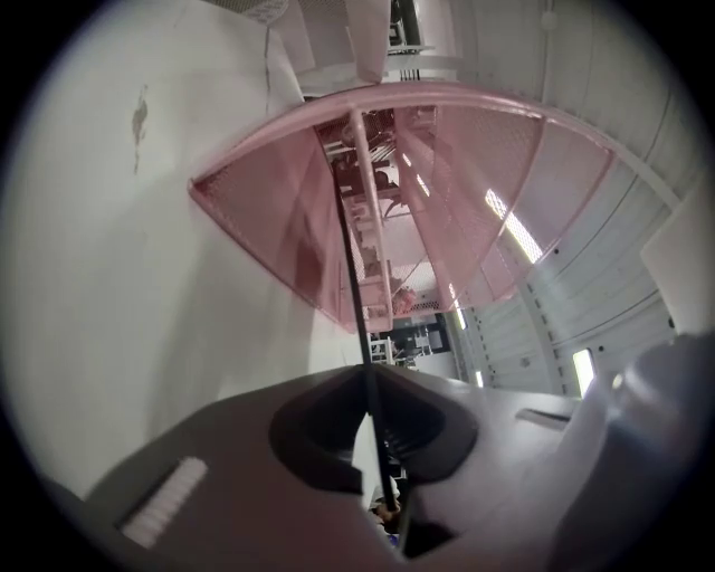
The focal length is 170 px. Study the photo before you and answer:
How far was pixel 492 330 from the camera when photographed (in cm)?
291.2

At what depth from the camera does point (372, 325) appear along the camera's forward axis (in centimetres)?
29.4

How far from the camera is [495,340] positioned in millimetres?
2802

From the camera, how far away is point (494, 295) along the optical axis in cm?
20.1

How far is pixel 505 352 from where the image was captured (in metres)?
2.455

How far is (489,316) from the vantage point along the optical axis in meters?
2.983

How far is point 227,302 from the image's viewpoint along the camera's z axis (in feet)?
0.257
